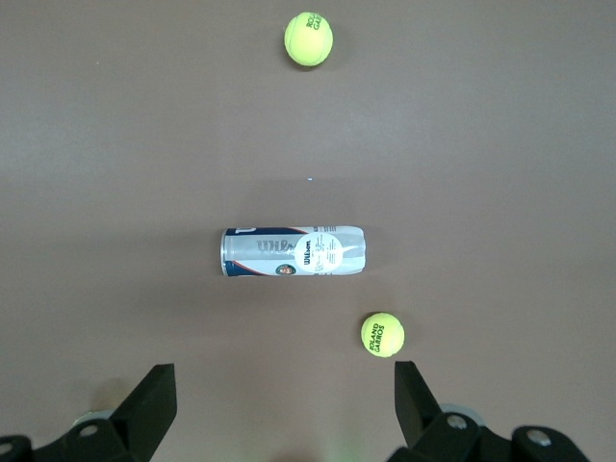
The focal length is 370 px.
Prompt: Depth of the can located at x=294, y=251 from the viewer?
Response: About 0.540 m from the camera.

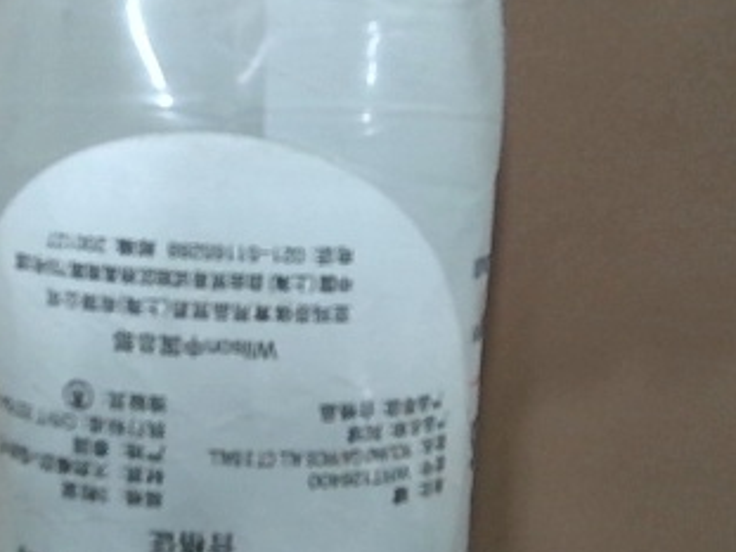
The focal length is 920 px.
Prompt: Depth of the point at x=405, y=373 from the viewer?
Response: About 0.103 m from the camera.

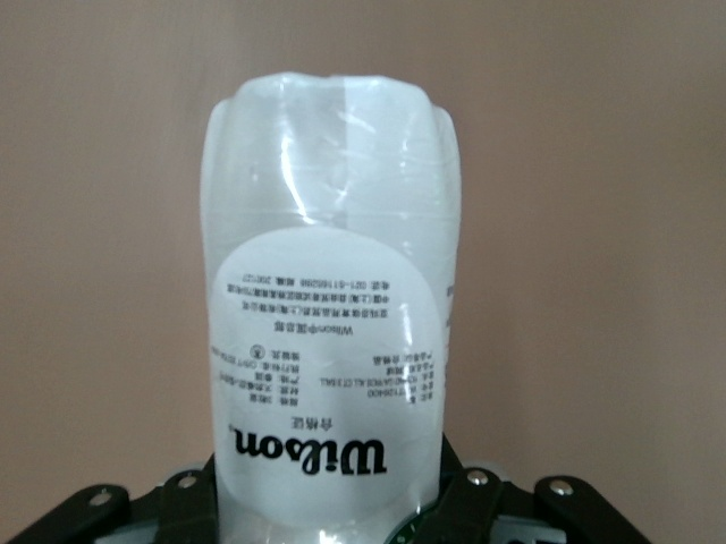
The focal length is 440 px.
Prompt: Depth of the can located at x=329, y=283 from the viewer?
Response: About 0.096 m from the camera.

